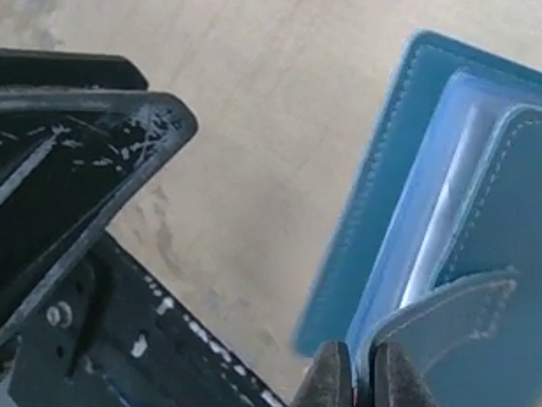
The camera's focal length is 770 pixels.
A straight line from the surface at column 270, row 127 to the surface at column 106, row 353 would be 15.6 centimeters long.
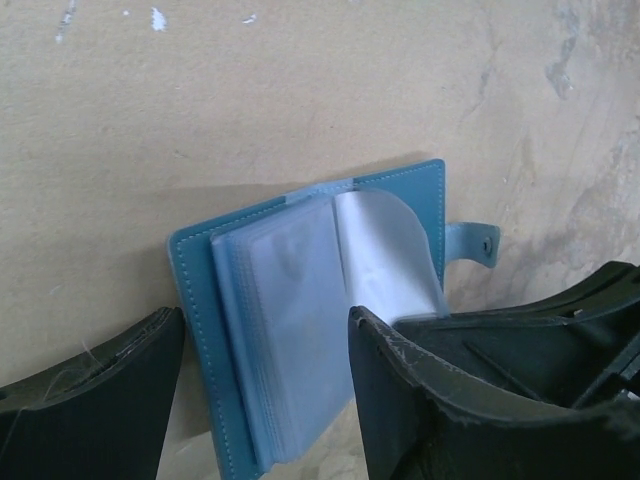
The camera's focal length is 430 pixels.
A straight line from the surface at column 125, row 202 to the surface at column 561, row 374 would be 19.6 centimeters long.
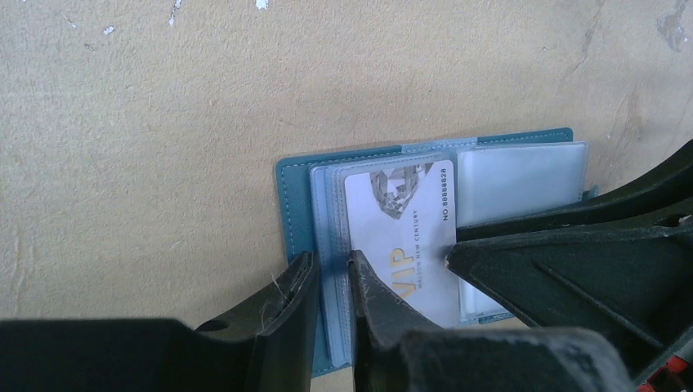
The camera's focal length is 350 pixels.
A straight line from the surface at column 58, row 71 to the surface at column 158, row 21 would be 3.5 centimeters long.
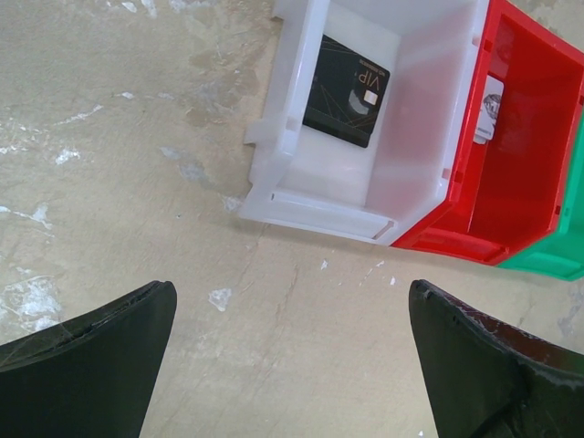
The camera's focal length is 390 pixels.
A straight line from the surface at column 477, row 104 to the surface at column 16, row 141 would be 28.2 centimeters long.
